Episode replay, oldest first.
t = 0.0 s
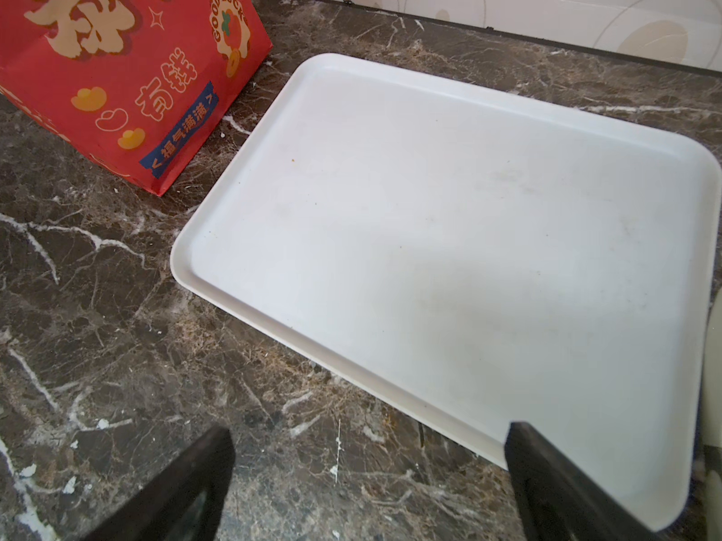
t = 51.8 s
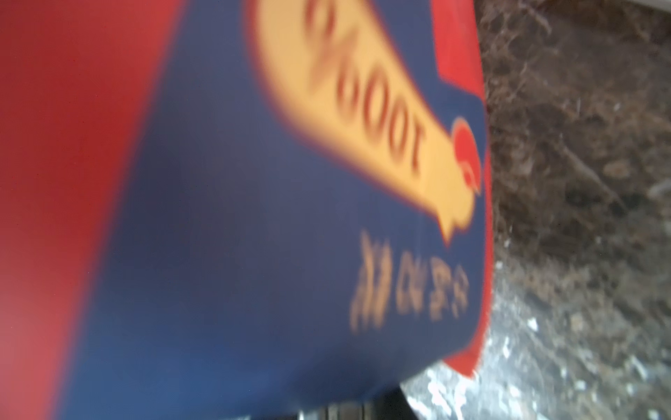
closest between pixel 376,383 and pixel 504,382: pixel 376,383
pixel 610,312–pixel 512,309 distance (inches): 1.6
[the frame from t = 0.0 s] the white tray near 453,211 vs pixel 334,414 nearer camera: pixel 334,414
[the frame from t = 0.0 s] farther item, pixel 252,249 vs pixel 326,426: pixel 252,249
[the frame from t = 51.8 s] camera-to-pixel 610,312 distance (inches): 4.5
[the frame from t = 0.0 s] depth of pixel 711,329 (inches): 7.2
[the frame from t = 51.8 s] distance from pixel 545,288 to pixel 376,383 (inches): 4.8
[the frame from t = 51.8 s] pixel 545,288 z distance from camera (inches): 5.1
